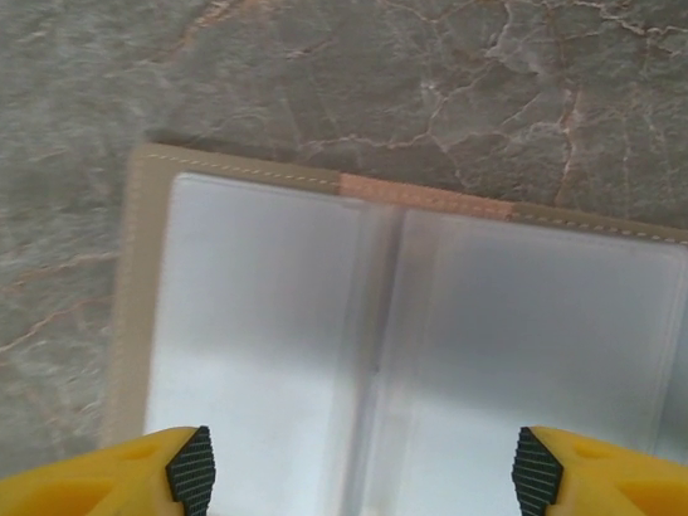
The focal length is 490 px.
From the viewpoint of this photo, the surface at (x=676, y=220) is 4 in away.
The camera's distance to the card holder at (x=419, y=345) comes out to 5 in.
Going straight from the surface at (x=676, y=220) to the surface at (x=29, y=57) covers 7 in.
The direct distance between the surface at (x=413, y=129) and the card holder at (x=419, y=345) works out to 2 in.
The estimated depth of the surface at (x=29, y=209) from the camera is 6 in.
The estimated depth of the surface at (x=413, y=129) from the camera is 5 in.
